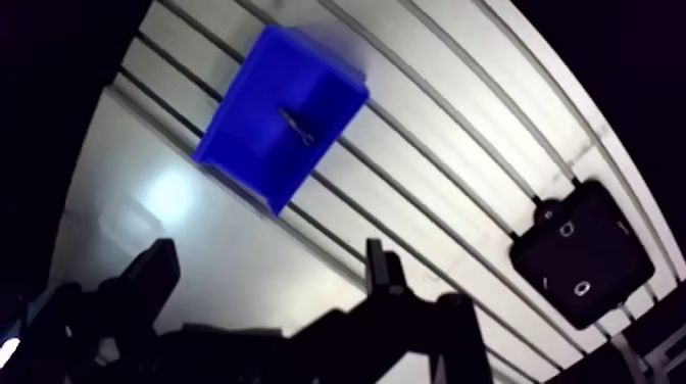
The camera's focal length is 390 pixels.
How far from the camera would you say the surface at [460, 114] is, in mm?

approx. 382 mm

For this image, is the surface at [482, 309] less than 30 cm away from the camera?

no

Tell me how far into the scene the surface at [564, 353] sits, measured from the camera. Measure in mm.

approx. 522 mm

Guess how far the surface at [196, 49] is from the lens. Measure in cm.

approx. 37.3 cm

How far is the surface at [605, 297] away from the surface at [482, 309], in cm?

approx. 19.3 cm

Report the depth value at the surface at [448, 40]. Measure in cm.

approx. 34.5 cm

